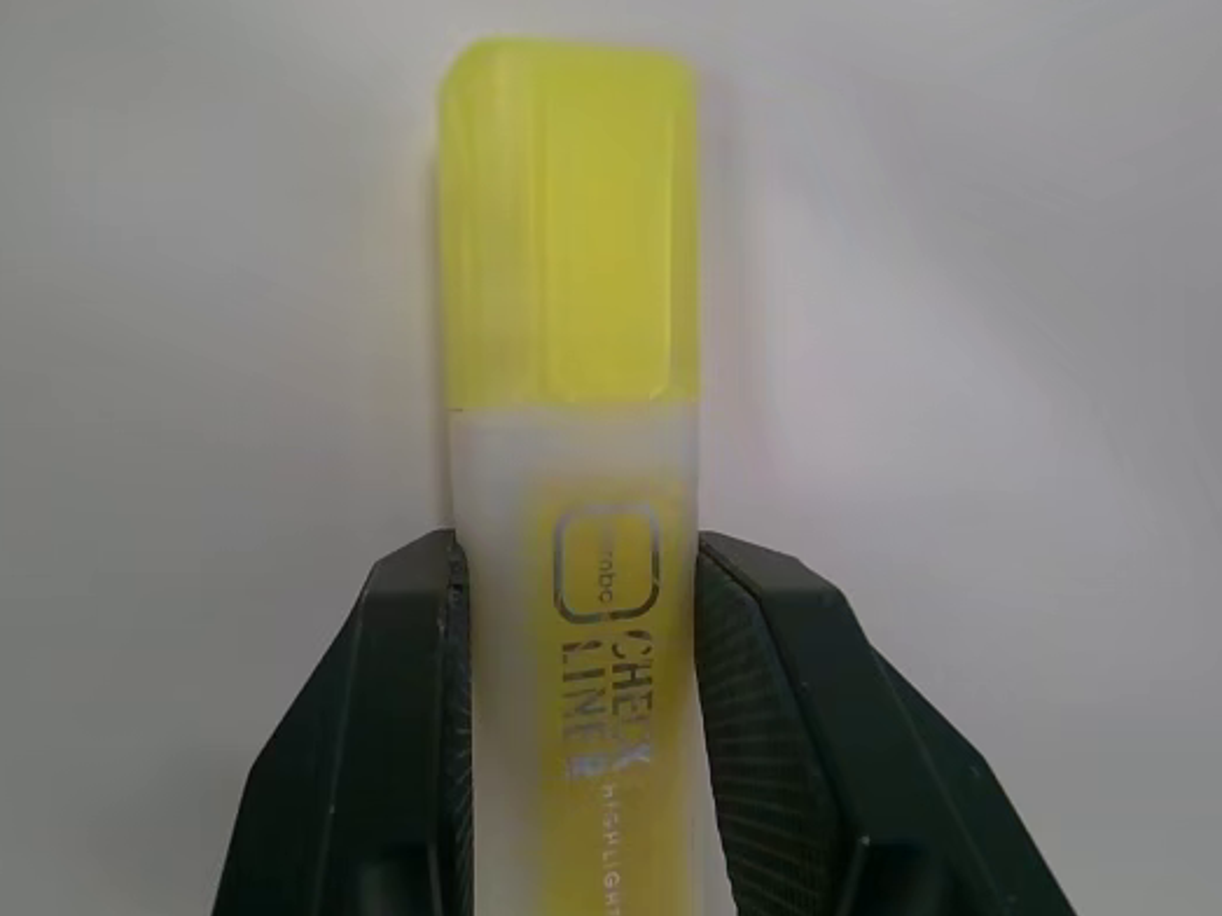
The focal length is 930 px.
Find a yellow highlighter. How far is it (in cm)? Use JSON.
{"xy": [571, 139], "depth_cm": 8.2}
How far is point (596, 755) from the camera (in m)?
0.090
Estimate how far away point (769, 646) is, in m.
0.071
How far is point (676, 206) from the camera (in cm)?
8.5
